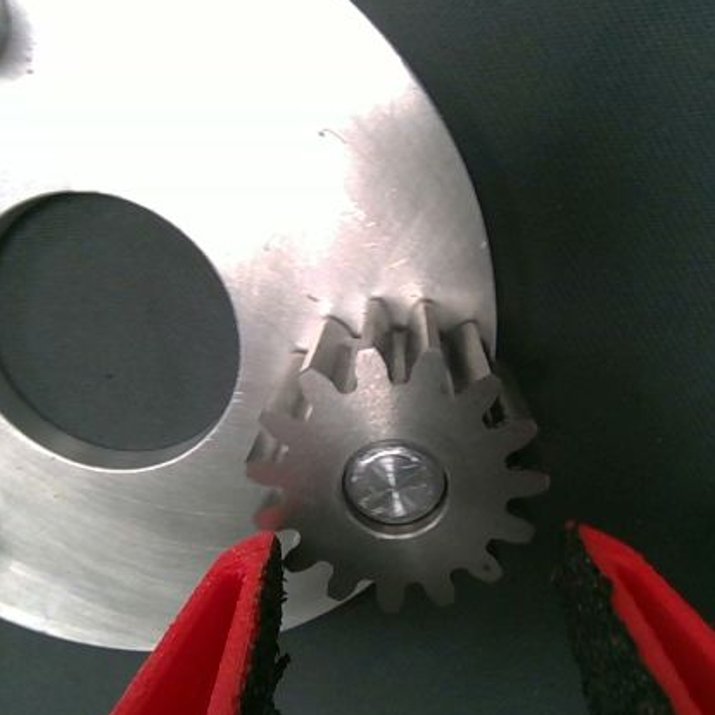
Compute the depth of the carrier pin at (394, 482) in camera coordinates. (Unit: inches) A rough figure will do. The carrier pin at (394, 482) sits about 4 in away.
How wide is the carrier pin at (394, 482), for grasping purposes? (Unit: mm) 14 mm, roughly.
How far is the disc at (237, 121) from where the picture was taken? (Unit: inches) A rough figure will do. 4 in from the camera.
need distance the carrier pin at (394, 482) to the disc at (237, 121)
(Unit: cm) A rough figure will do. Roughly 6 cm.
